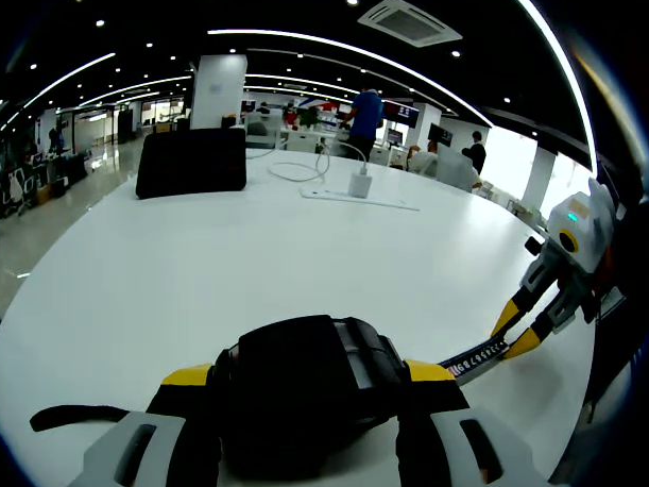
- the spot at (212, 305) depth (from camera) (centimetres): 17.1
- depth at the black tape measure case at (303, 386) (centimetres): 5.5
- lens-to-spot at (316, 180) distance (centimetres): 56.0
